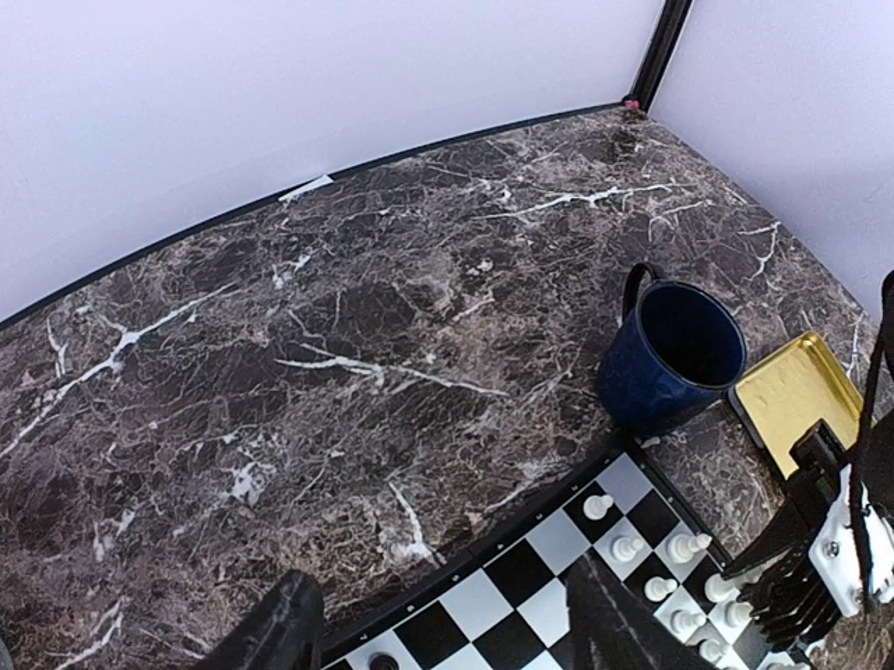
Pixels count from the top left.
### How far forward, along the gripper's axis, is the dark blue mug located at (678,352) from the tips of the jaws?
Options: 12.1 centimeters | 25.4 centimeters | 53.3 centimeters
25.4 centimeters

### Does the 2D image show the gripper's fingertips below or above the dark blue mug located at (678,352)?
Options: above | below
below

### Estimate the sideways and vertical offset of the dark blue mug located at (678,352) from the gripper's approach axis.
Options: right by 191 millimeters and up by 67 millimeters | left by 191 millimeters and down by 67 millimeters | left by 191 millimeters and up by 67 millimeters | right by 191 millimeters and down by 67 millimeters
right by 191 millimeters and down by 67 millimeters

